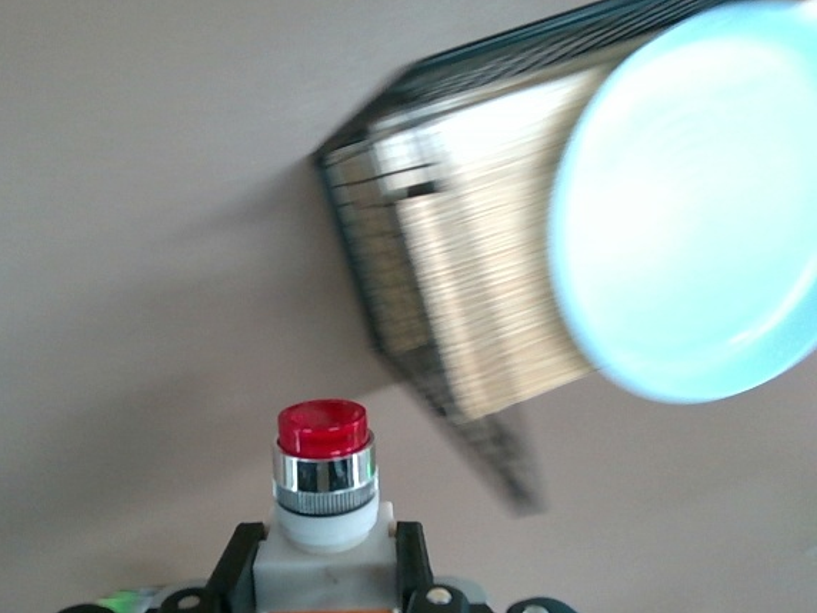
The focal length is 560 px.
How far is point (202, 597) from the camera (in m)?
0.12
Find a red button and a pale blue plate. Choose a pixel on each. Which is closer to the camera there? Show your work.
Red button: pixel (317, 430), depth: about 14.1 cm
Pale blue plate: pixel (682, 235), depth: about 28.1 cm
Compare the depths: 14.1 < 28.1
Closer to the camera: red button
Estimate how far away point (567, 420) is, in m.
0.49
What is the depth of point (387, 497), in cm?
47.7
